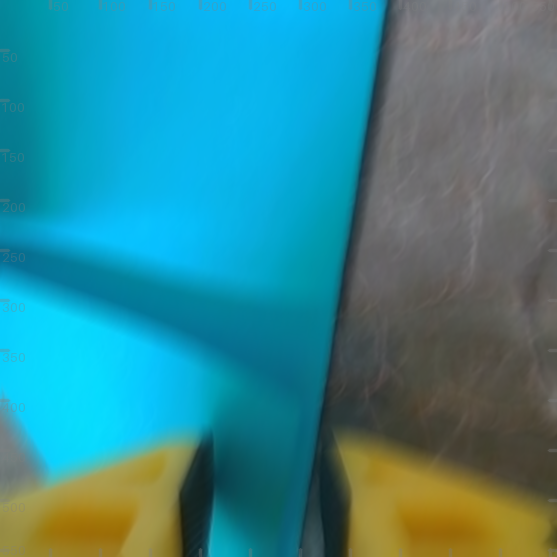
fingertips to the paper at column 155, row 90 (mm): left 22, up 51 and forward 47
